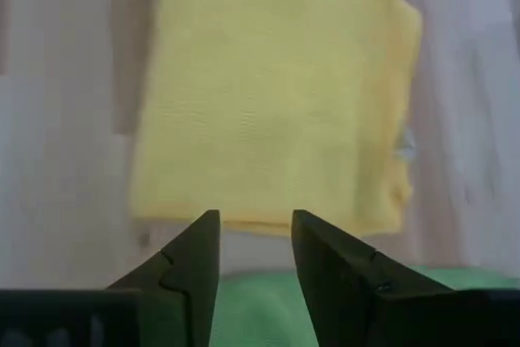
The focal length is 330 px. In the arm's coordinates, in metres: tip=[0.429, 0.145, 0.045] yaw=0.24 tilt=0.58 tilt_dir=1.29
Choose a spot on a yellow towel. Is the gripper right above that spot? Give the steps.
Yellow towel: at (286, 54)
Where the gripper would land: (207, 216)
Gap right in the image ≈ 0.044 m
Gap up in the image ≈ 0.090 m
Image right, in the arm's axes = (cos(yaw), sin(yaw)) = (cos(0.24), sin(0.24)) = (0.971, 0.238)
Image up, in the arm's axes = (-sin(yaw), cos(yaw)) = (-0.238, 0.971)
Move = gap right · image right + gap up · image up = 0.044 · (0.971, 0.238) + 0.090 · (-0.238, 0.971) = (0.021, 0.098) m
Goal = tip + move = (0.429, 0.145) + (0.021, 0.098) = (0.450, 0.243) m
Length of the move = √(0.021² + 0.098²) = 0.100 m
Lined up (within 0.02 m)? 0.100 ≥ 0.02, so no
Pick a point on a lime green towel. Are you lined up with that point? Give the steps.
Lime green towel: at (260, 311)
Where the gripper would land: (207, 216)
Gap right in the image ≈ 0.026 m
Gap up in the image ≈ -0.046 m
Image right, in the arm's axes = (cos(yaw), sin(yaw)) = (cos(0.24), sin(0.24)) = (0.971, 0.238)
Image up, in the arm's axes = (-sin(yaw), cos(yaw)) = (-0.238, 0.971)
Move = gap right · image right + gap up · image up = 0.026 · (0.971, 0.238) + (-0.046) · (-0.238, 0.971) = (0.036, -0.038) m
Goal = tip + move = (0.429, 0.145) + (0.036, -0.038) = (0.465, 0.107) m
Length of the move = √(0.036² + (-0.038)²) = 0.052 m
Lined up (within 0.02 m)? 0.052 ≥ 0.02, so no
